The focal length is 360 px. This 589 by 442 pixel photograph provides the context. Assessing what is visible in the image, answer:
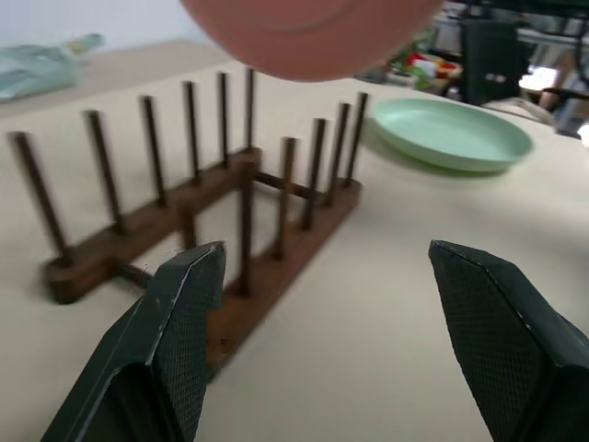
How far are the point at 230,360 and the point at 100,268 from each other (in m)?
0.096

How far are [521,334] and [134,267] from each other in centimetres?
20.4

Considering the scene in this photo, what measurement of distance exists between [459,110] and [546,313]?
51.1cm

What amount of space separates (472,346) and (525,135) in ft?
1.481

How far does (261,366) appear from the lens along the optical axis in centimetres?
18.0

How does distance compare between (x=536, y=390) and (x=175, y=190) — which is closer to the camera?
(x=536, y=390)

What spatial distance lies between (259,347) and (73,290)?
4.26 inches

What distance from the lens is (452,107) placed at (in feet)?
1.676

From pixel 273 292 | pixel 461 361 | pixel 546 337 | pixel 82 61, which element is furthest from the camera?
pixel 82 61

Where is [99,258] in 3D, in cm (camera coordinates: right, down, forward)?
(-11.2, 2.1, 21.0)

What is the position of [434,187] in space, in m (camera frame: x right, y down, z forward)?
(0.139, -0.035, 0.357)

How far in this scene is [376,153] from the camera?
15.96 inches

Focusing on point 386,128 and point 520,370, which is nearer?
point 520,370

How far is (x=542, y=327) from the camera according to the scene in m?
0.063

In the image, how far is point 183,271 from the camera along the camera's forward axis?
7.7 centimetres

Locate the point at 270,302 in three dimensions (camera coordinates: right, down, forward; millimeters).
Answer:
(-13, 45, 205)

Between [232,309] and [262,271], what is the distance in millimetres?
33

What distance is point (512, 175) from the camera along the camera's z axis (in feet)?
1.297

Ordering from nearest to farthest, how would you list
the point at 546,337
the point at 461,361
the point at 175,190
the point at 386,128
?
the point at 546,337, the point at 461,361, the point at 175,190, the point at 386,128

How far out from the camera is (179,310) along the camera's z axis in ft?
0.229

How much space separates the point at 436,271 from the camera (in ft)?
0.331

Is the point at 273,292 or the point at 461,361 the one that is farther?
the point at 273,292

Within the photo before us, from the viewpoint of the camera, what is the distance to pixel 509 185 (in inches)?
14.85
